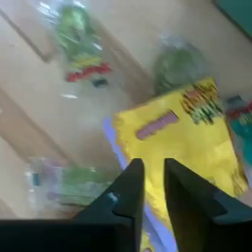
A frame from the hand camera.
What depth would a depth sensor at the camera report for the yellow packet seen at (185,143)? A rough figure will do.
Answer: 5 inches
Would you need to slide right to line up with the yellow packet seen at (185,143)? Write 1 for yes and 0 for no.
Answer: 1
